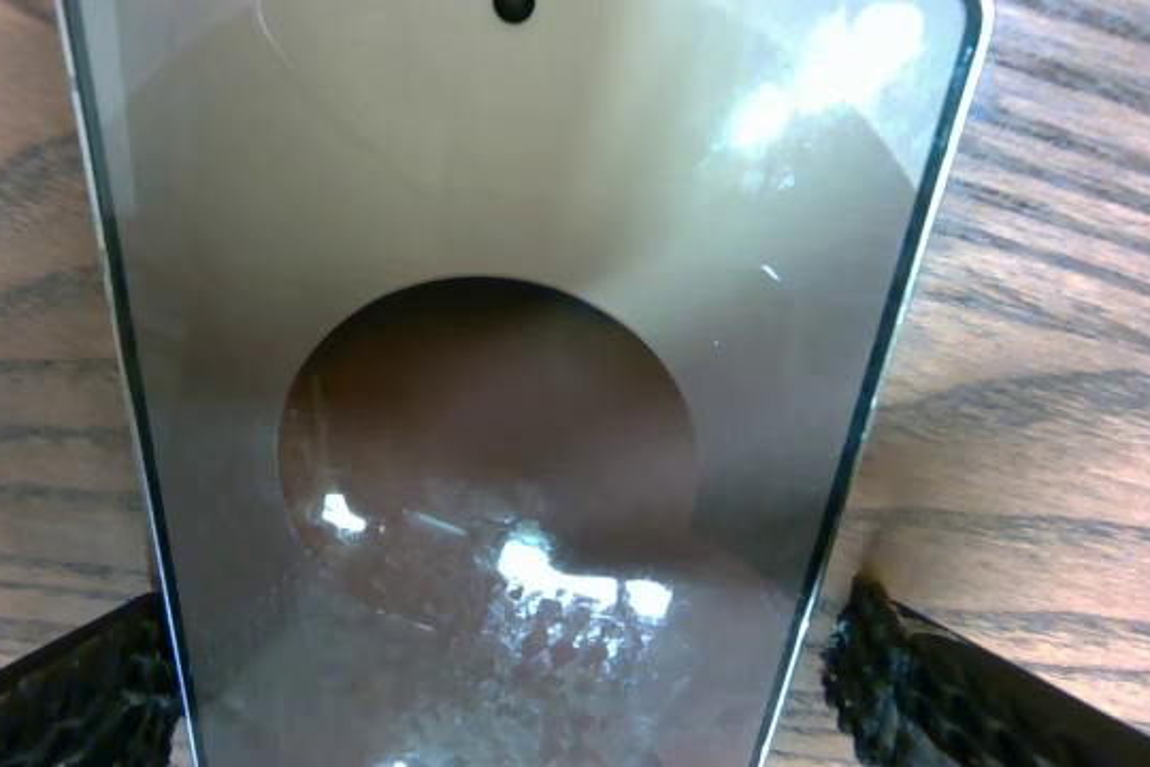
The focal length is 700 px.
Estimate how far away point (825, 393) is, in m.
0.077
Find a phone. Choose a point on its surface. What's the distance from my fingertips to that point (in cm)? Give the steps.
Where the fingertips would meet: pixel (516, 630), depth ≈ 9.5 cm
Phone: pixel (510, 233), depth ≈ 6.9 cm
Forward = object depth − fingertip depth = 6.9 − 9.5 = -2.6 cm
Right of the fingertips ≈ 0.0 cm
Down from the fingertips ≈ -4.9 cm
Straight-line distance = √(forward² + right² + down²) = √((-2.6)² + 0.0² + (-4.9)²) = 5.5 cm
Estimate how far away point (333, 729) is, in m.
0.097
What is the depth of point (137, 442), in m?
0.082
